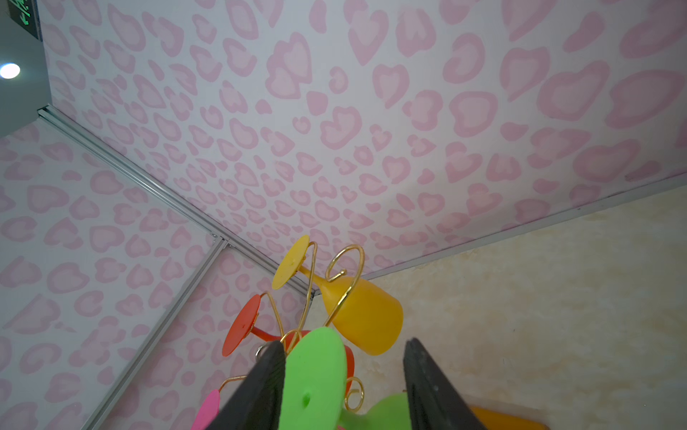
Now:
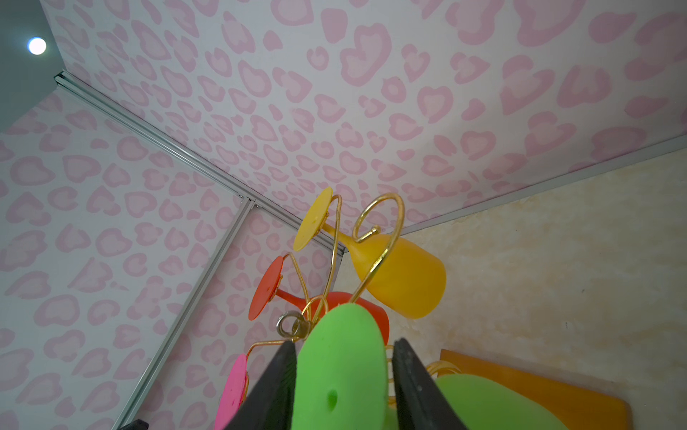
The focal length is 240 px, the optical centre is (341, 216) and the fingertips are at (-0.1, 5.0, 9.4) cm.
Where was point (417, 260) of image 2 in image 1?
[379, 300]
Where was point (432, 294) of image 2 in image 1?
[391, 331]
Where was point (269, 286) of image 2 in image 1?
[245, 323]
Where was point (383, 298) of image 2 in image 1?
[348, 335]
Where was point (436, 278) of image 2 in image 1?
[394, 317]
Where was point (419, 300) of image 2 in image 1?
[379, 337]
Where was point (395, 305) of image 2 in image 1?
[359, 341]
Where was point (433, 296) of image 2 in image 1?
[392, 333]
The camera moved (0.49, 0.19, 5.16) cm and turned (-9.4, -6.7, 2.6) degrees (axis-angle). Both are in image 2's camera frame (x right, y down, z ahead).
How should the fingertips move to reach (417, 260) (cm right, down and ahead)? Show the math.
In image 1: (379, 300)
Lens distortion: small
With the camera's turn undone = (379, 300) rotated by (9.4, 6.7, -2.6) degrees = (409, 257)
Parallax in x = 409 - 417 = -8 px, too small to triangulate
Estimated depth ≈ 28.3 cm
Right of the camera ≈ 9.0 cm
Down from the camera ≈ 4.9 cm
From the fingertips = (right, down, depth) - fingertips = (9.0, 4.9, 28.3) - (-0.1, 5.0, 9.4) = (9.1, -0.1, 18.9) cm
Between the fingers? no
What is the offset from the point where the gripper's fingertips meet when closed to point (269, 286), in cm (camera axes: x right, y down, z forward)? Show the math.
In image 1: (245, 323)
Lens distortion: small
With the camera's turn undone = (245, 323) rotated by (9.4, 6.7, -2.6) degrees = (284, 279)
Parallax in x = 284 - 269 = 15 px
Pixels from centre = 284 - 341 = -57 px
Depth = (focal length * move right - pixels from centre * move ahead) / parallax = (240 * 0.49 - (-57) * 5.16) / 15 = (117.6 - (-294.12)) / 15 = 411.72 / 15 = 27.4 cm
Right of the camera ≈ -8.2 cm
Down from the camera ≈ 7.5 cm
From the fingertips = (right, down, depth) - fingertips = (-8.2, 7.5, 27.4) - (-0.1, 5.0, 9.4) = (-8.1, 2.5, 18.0) cm
Between the fingers? no
